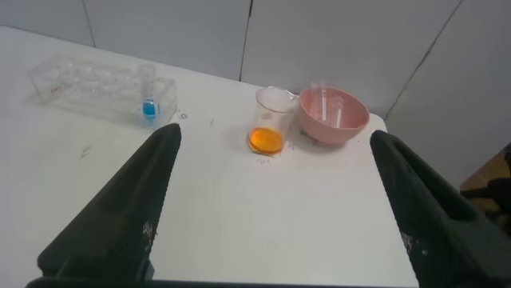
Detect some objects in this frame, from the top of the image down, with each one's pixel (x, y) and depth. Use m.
clear plastic beaker: [275, 108]; 0.503 m
pink bowl: [355, 116]; 0.561 m

